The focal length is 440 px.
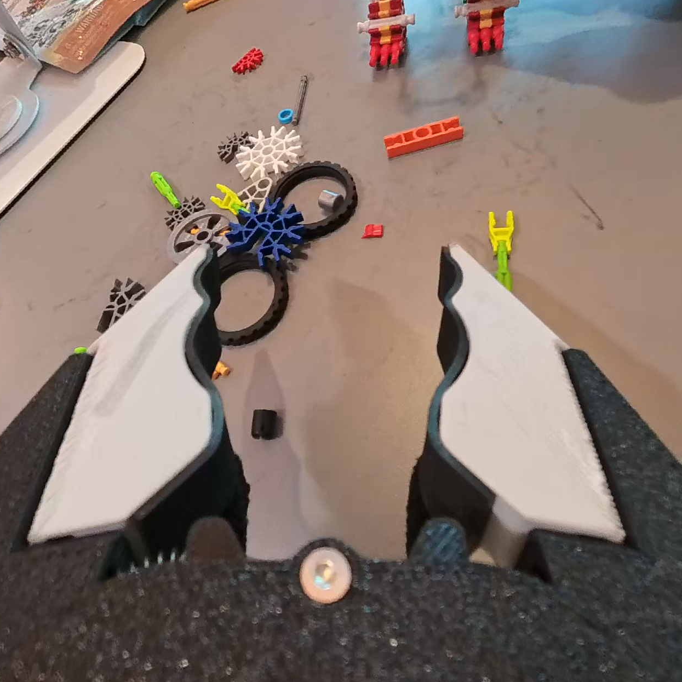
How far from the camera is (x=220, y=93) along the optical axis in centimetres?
27.1

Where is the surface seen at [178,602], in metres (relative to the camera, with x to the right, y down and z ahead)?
(-0.018, 0.028, 0.052)

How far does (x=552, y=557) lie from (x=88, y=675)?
54 mm

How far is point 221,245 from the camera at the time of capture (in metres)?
0.211

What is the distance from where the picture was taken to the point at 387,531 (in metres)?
0.152

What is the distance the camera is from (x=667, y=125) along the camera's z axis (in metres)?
0.184

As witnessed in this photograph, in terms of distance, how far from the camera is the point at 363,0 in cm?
27.4

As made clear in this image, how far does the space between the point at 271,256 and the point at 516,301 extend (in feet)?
0.415

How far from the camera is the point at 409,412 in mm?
165

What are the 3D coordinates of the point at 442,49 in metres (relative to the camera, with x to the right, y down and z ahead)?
(0.058, -0.169, 0.237)

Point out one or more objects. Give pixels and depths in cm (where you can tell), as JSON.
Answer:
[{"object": "orange-red bar", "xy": [423, 137], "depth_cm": 20.6}, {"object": "small black connector", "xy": [265, 423], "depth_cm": 16.8}, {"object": "yellow-green clip", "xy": [499, 235], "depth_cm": 17.9}, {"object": "grey table", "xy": [549, 165], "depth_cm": 19.0}, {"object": "black tyre ring", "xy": [252, 302]}]

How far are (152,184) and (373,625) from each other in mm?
261

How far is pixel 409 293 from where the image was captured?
18.3 cm

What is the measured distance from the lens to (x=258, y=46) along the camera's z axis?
0.927 ft
